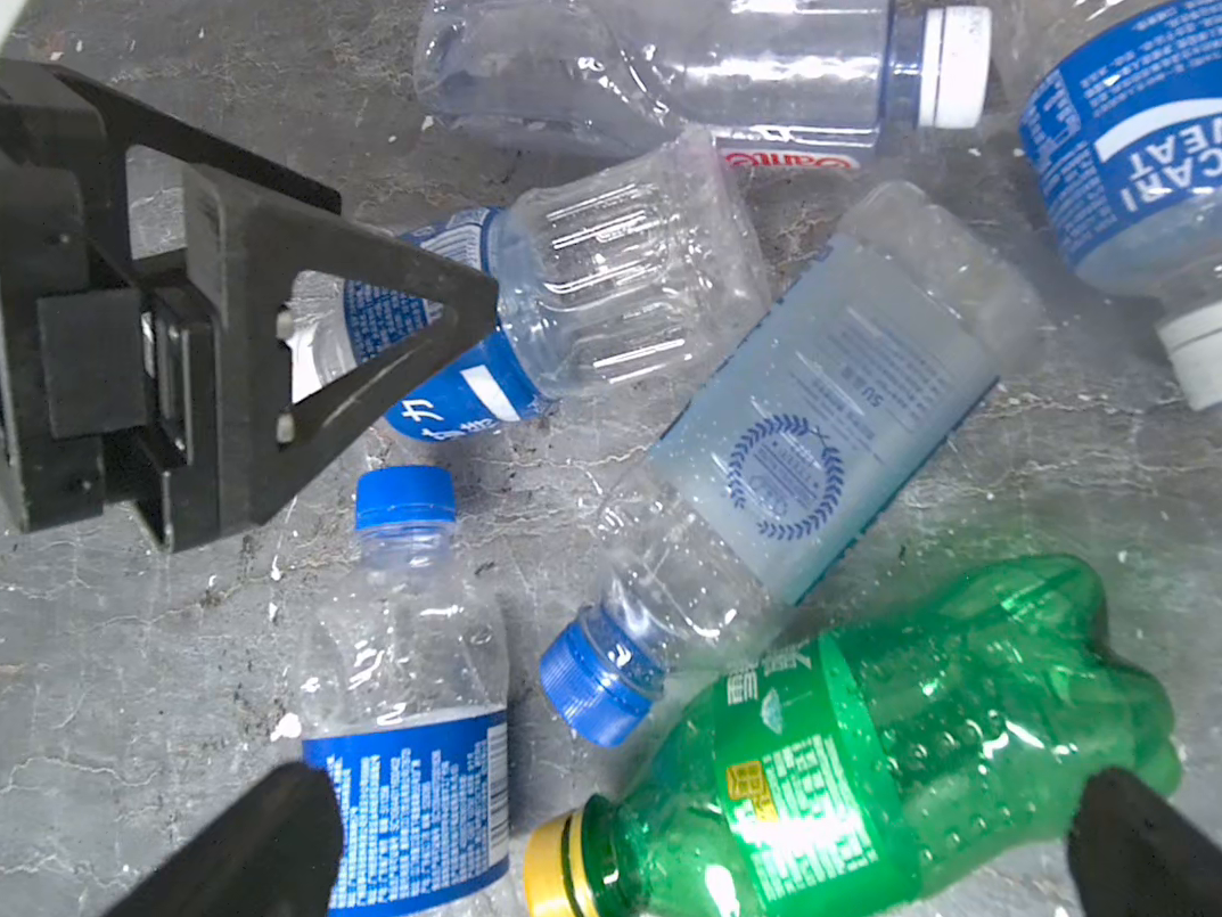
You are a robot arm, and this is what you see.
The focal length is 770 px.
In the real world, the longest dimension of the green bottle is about 6 in.
